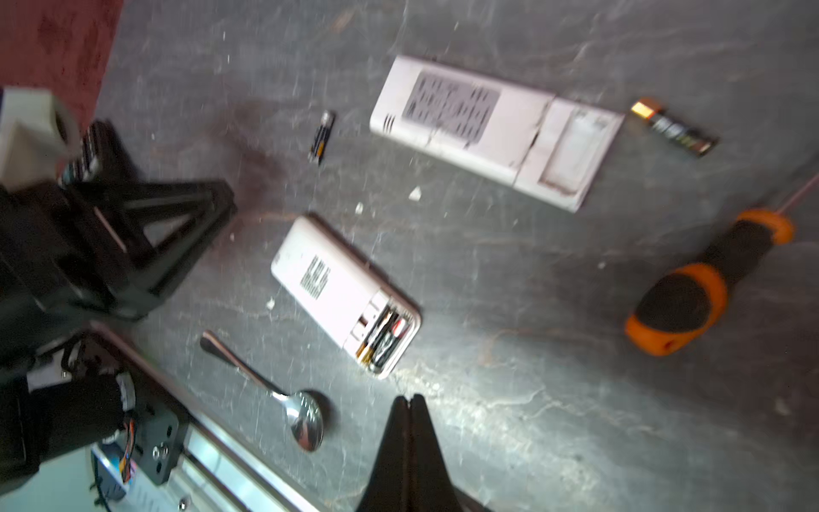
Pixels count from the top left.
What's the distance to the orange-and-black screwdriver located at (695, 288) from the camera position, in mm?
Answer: 135 millimeters from the camera.
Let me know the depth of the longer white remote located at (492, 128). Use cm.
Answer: Close to 18.1 centimeters.
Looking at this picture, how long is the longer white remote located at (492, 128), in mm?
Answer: Estimated 151 millimeters.
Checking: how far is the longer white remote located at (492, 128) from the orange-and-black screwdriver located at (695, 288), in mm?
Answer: My estimate is 129 millimeters.
